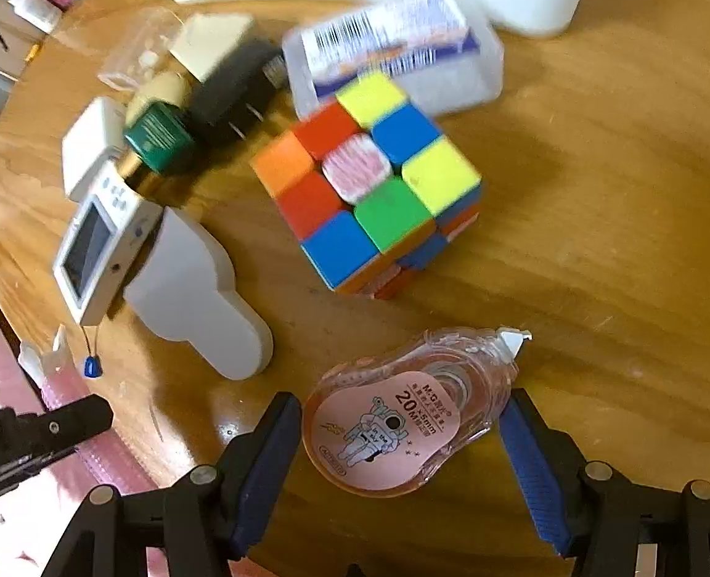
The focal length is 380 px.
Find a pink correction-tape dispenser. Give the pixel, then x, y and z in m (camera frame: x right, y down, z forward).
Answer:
(412, 412), at (0.016, 0.036, 0.105)

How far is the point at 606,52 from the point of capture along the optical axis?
0.138 m

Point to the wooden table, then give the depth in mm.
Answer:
(674, 245), 126 mm

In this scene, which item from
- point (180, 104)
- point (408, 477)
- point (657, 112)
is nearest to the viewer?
point (408, 477)

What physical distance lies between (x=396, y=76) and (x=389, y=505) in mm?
185

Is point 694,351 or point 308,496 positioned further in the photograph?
point 308,496

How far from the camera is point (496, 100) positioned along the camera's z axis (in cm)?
15.3

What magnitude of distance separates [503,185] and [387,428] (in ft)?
0.362

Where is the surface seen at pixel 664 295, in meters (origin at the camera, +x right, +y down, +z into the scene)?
(0.135, 0.002, 0.127)

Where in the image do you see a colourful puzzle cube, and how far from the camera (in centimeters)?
(375,187), 11.3 centimeters

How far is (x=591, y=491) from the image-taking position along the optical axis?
60 mm

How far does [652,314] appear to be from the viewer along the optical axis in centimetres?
12.8

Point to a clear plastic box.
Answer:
[397, 48]

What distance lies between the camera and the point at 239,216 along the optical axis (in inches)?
7.29

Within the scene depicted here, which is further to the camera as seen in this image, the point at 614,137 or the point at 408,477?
the point at 614,137

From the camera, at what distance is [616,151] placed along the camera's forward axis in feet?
0.447

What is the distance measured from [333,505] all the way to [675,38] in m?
0.321

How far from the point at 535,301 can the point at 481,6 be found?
0.468 ft

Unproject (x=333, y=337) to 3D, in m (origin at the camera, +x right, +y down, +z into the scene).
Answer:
(-0.009, 0.022, 0.167)

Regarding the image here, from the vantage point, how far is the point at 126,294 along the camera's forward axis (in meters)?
0.178

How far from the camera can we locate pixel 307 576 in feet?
0.540
